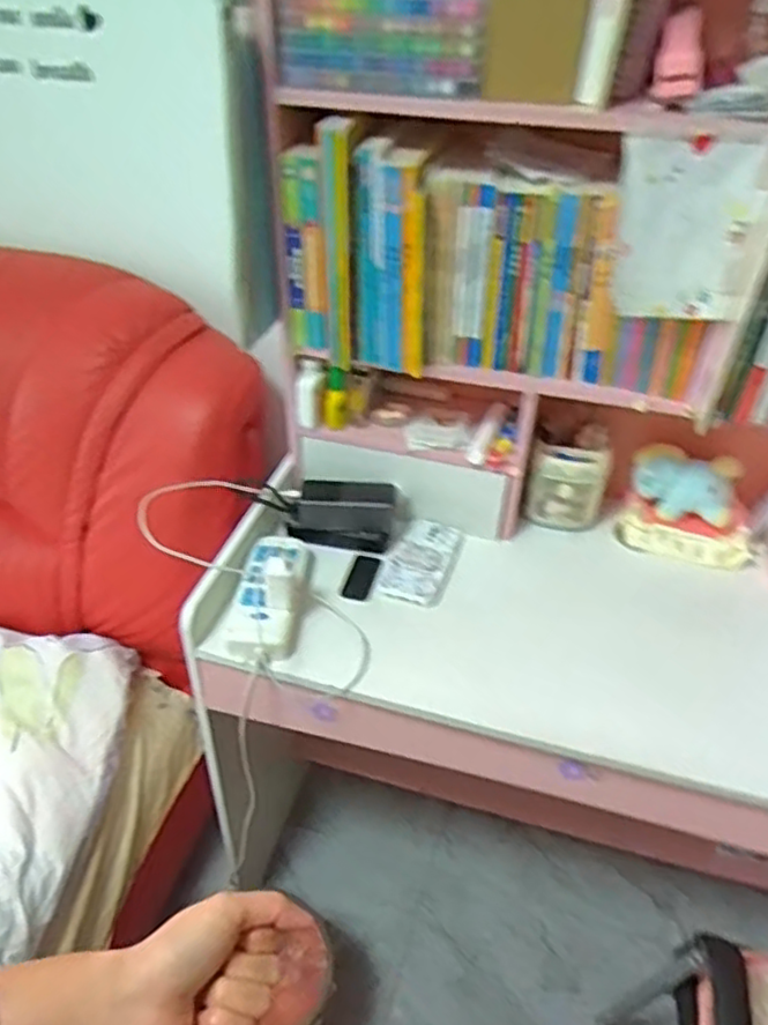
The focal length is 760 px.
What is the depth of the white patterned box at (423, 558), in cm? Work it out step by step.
Edges: (431, 521), (405, 602)
True size ≈ 11.5 cm
Size in pixels = √((431 − 405)² + (602 − 521)²) = 85 px
Depth = focal length × true size / size in pixels = 760 × 11.5 / 85 = 102.8 cm
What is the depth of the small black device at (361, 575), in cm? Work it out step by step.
Edges: (369, 555), (352, 600)
True size ≈ 6.3 cm
Size in pixels = √((369 − 352)² + (600 − 555)²) = 48 px
Depth = focal length × true size / size in pixels = 760 × 6.3 / 48 = 99.8 cm
